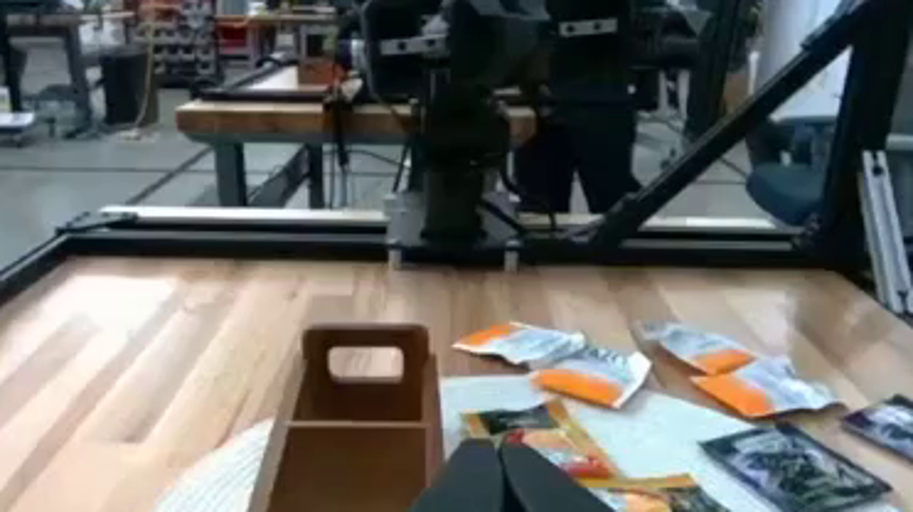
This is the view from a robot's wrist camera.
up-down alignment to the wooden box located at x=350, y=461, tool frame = Down by 4.9 in.
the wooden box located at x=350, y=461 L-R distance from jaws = Left by 2.1 in.
